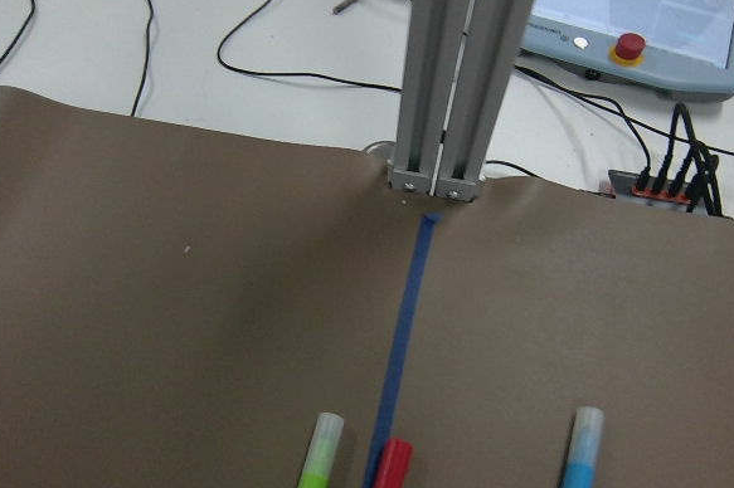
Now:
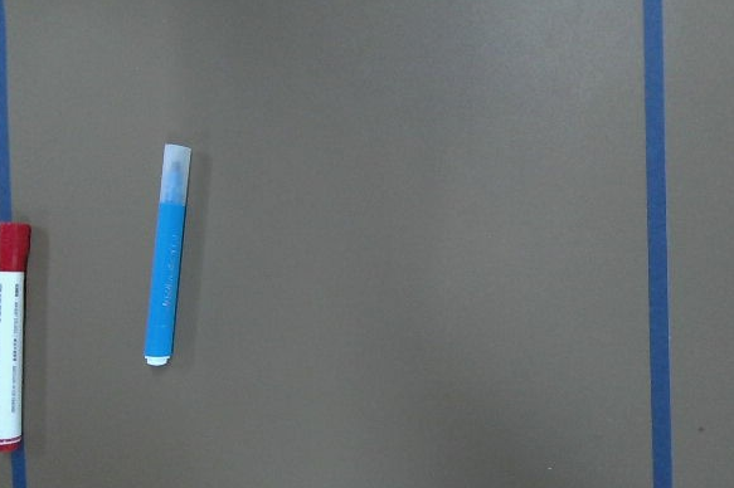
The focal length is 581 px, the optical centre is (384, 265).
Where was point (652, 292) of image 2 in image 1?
out of view
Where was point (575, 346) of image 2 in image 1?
out of view
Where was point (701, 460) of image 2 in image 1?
out of view
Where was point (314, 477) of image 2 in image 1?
out of view
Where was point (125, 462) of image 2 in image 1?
out of view
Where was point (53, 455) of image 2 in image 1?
out of view
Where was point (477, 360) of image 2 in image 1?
out of view
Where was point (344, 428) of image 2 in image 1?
out of view
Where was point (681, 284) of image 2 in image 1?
out of view
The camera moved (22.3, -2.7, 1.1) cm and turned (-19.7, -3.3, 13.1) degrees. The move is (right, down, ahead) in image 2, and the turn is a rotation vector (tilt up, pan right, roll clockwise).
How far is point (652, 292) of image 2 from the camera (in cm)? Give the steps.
Match in image 1: out of view, so can't triangulate
Depth by eye ≈ 32.3 cm
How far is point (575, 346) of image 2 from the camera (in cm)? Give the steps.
Match in image 1: out of view, so can't triangulate
Depth by eye ≈ 32.9 cm
